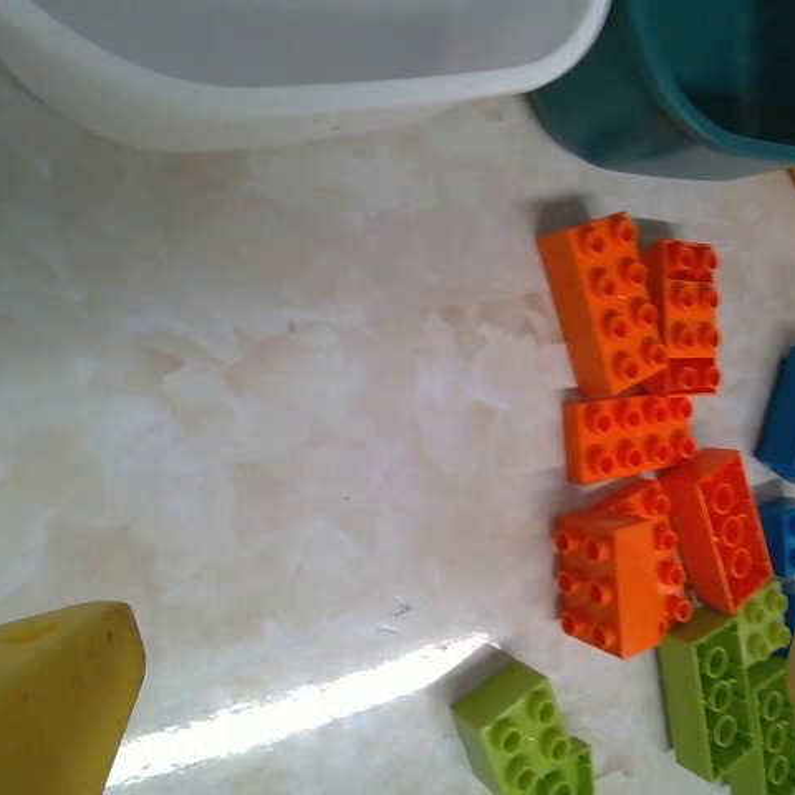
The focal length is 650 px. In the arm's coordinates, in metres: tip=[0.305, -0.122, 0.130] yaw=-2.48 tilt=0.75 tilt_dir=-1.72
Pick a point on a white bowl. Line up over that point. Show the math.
White bowl: at (275, 100)
Where the gripper would land: (242, 530)
Error right in the picture ≈ -0.014 m (measured in the arm's xy plane; from this camera angle, the point appears right of the landing spot)
Error up in the picture ≈ 0.096 m
Picture right, in the arm's axes = (cos(yaw), sin(yaw)) = (cos(-2.48), sin(-2.48)) = (-0.789, -0.614)
Picture up, in the arm's axes = (-sin(yaw), cos(yaw)) = (0.614, -0.789)
Move = error right · picture right + error up · picture up = -0.014 · (-0.789, -0.614) + 0.096 · (0.614, -0.789) = (0.070, -0.067) m
New position = tip + move = (0.305, -0.122) + (0.070, -0.067) = (0.375, -0.189) m
Length of the move = √(0.070² + (-0.067)²) = 0.097 m
Lined up before moving (within 0.02 m)? 0.097 ≥ 0.02, so no
